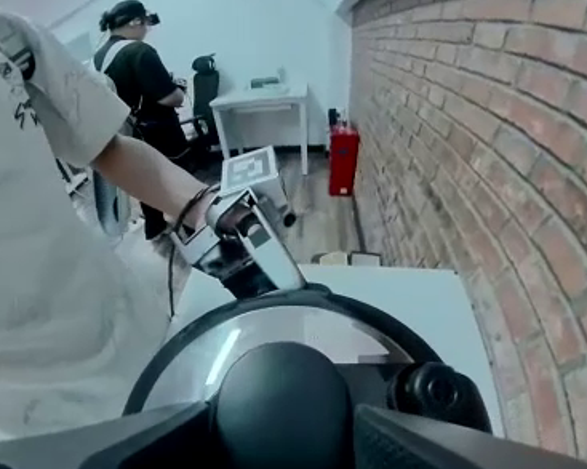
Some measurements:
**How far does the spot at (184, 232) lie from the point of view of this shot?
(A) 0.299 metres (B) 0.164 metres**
A

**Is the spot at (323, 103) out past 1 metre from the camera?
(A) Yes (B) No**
A

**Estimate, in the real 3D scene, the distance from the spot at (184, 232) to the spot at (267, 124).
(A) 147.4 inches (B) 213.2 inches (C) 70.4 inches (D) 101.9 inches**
D

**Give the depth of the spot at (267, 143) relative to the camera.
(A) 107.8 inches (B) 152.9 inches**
A

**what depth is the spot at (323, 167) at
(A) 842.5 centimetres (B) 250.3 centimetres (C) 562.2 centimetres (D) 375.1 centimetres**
B

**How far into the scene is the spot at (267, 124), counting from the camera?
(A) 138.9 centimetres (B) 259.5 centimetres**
B

